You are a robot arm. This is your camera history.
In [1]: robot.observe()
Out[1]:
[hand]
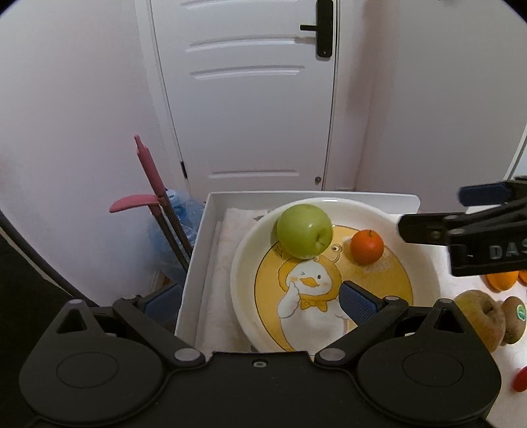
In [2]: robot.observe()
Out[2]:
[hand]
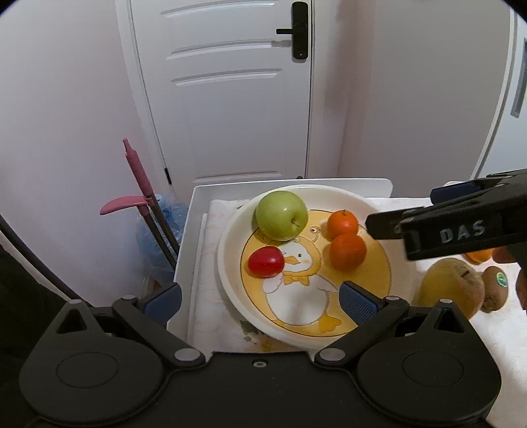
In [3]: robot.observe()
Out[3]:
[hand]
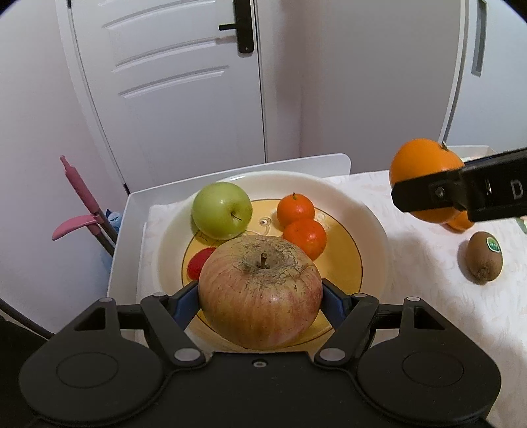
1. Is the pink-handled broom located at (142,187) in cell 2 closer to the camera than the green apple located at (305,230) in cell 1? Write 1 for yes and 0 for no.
0
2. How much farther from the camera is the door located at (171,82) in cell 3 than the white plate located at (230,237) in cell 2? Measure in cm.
60.7
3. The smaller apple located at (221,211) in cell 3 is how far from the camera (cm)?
20.5
